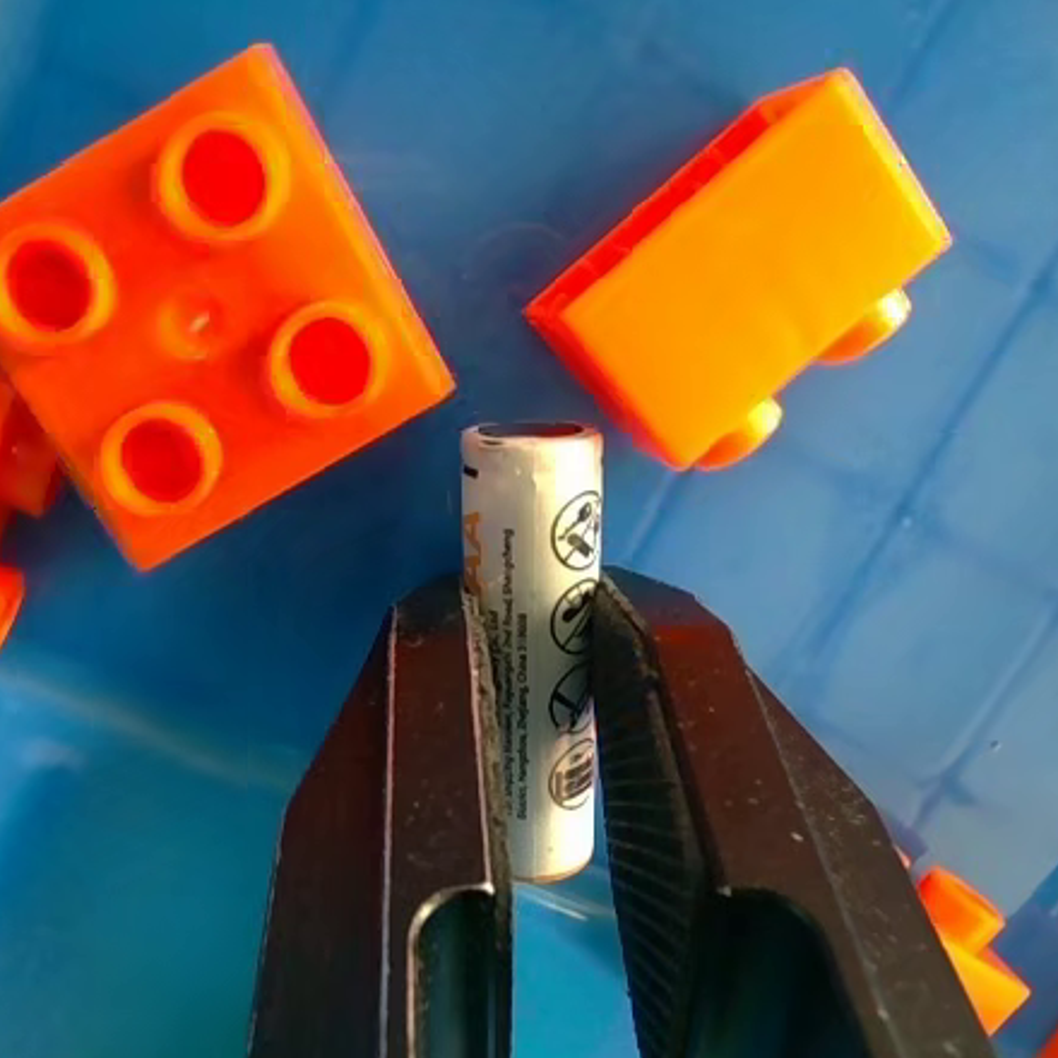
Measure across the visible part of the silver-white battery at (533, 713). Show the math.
Real size ≈ 4.8 cm
Edges: (533, 426), (533, 881)
Size in the image = 881 − 426 = 455 px
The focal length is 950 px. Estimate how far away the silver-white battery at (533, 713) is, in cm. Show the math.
Distance from the camera = focal length × real size / size in the image = 950 × 4.8 / 455 = 10.0 cm
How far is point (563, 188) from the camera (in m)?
0.101
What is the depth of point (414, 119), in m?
0.097
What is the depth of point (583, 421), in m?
0.108
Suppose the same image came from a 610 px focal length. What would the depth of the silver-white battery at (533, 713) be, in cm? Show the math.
Distance from the camera = focal length × real size / size in the image = 610 × 4.8 / 455 = 6.4 cm
